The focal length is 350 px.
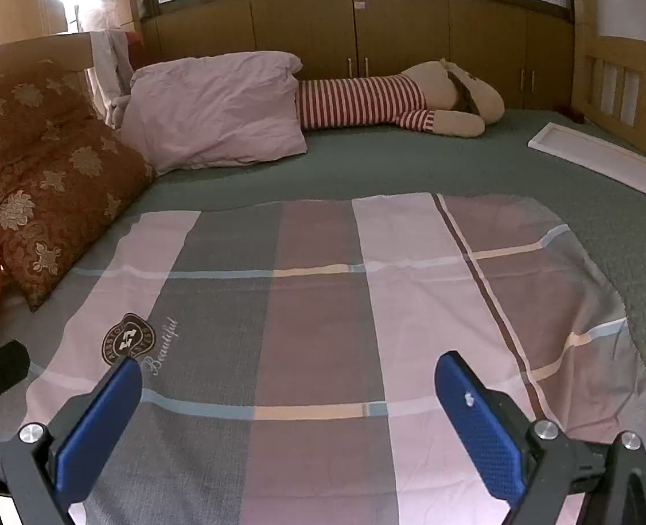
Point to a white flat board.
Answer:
[600, 162]

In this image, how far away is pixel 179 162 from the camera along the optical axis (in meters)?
0.78

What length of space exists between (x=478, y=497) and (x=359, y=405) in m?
0.14

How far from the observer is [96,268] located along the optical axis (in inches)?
19.41

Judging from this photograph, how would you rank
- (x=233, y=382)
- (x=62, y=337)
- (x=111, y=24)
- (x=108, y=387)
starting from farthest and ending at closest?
(x=111, y=24), (x=62, y=337), (x=233, y=382), (x=108, y=387)

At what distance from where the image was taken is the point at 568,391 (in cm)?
28.2

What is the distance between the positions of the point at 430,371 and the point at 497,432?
279mm

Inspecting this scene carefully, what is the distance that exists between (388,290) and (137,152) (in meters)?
0.64

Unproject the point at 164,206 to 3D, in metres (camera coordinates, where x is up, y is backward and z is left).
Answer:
(0.114, -0.657, 0.317)

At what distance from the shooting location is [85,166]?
20.82 inches

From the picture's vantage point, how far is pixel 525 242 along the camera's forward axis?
48.6 cm

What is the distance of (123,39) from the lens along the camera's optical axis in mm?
913

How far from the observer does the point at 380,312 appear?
40.2 cm

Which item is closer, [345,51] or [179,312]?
[179,312]

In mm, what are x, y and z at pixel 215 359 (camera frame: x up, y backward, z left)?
(-104, -356, 113)

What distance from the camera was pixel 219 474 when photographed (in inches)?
9.87

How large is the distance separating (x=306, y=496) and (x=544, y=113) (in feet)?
5.17

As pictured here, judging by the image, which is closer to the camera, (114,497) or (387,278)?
(114,497)
